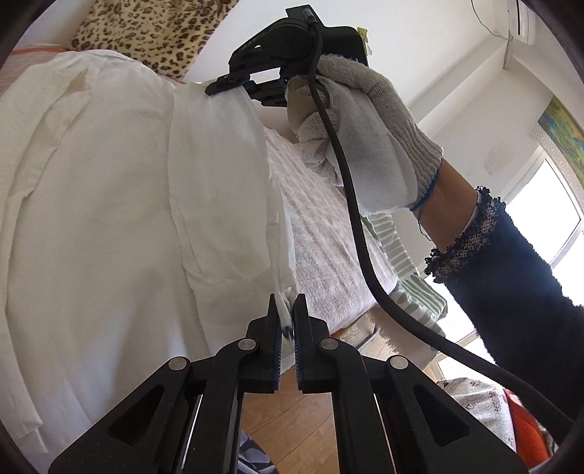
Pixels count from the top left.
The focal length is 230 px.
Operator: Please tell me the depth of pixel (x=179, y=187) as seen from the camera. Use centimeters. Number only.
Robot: 17.9
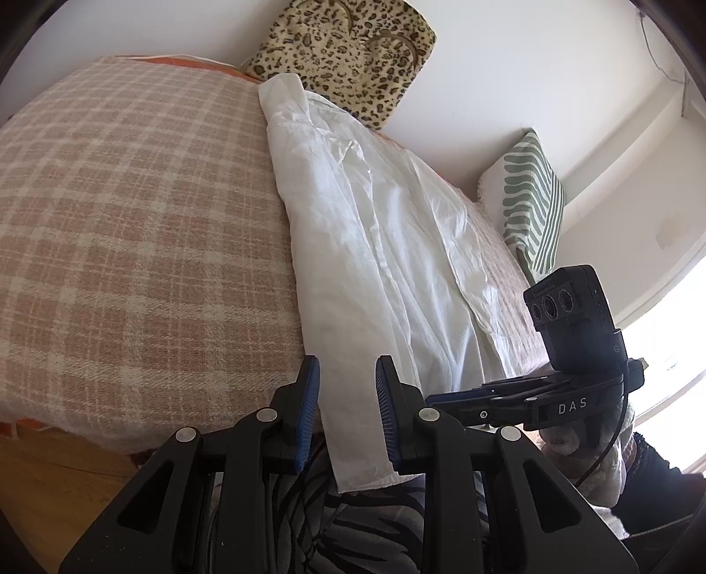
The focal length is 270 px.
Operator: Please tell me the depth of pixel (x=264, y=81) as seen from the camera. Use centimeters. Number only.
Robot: 43.1
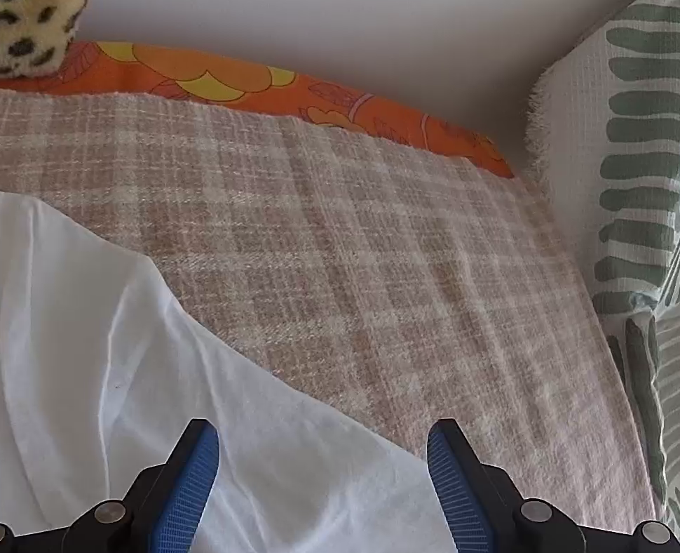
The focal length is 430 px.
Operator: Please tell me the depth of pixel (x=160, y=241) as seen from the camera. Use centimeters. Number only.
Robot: 16.8
